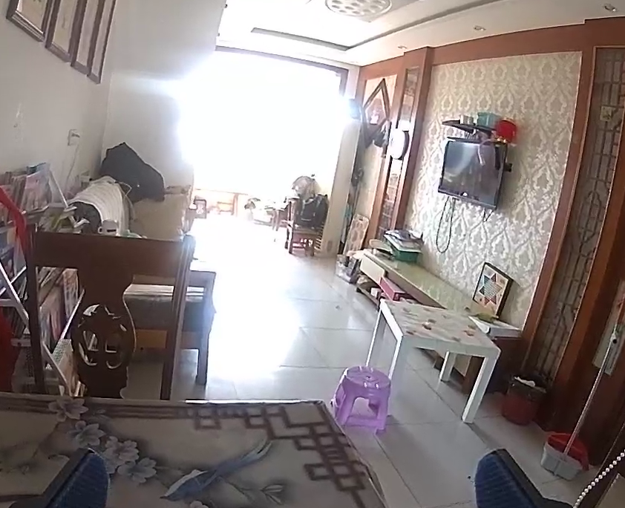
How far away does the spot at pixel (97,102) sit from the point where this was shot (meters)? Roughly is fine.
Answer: It's about 2.92 m away.
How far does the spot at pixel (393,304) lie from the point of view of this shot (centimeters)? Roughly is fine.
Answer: Roughly 254 cm from the viewpoint.
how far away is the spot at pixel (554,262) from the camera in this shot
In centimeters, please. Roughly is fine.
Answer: The depth is 239 cm.
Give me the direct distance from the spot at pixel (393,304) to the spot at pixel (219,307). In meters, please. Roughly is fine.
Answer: Roughly 1.30 m.
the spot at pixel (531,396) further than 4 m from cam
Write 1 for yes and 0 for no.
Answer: 0
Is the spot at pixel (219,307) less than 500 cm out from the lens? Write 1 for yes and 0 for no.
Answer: 1
